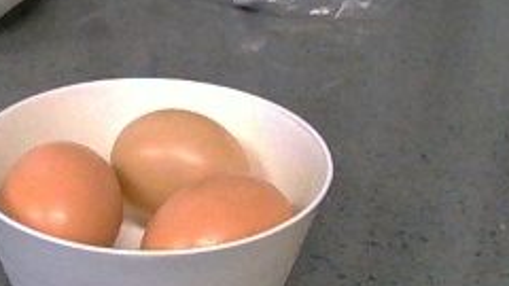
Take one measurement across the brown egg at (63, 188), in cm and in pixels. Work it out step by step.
Real span ≈ 3.9 cm
Endpoints: (10, 171), (122, 208)
Span in pixels = √((122 − 10)² + (208 − 171)²) = 118 px
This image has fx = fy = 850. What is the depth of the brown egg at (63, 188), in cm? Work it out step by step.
Depth = focal length × real span / span in pixels = 850 × 3.9 / 118 = 28.1 cm
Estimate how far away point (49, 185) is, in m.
0.270
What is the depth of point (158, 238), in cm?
25.4
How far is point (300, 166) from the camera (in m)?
0.289
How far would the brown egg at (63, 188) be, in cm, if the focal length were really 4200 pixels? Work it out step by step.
Depth = focal length × real span / span in pixels = 4200 × 3.9 / 118 = 138.8 cm
